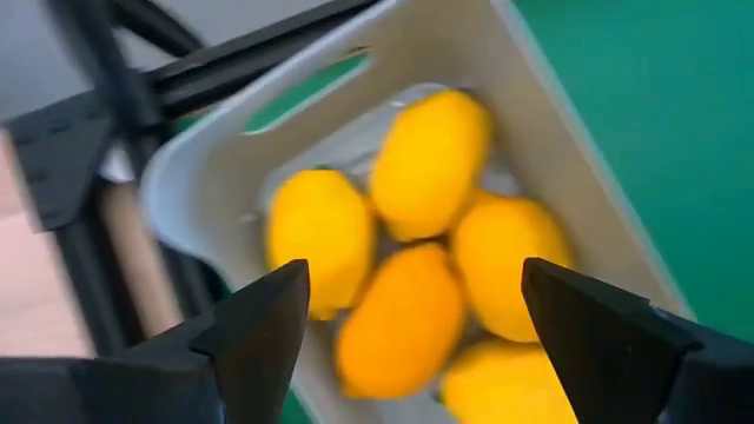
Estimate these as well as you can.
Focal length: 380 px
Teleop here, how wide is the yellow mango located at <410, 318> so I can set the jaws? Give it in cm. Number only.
4.7
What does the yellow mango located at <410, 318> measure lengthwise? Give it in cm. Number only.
7.6
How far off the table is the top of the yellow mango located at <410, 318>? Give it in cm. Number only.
4.3
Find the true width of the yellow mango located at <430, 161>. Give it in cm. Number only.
4.3
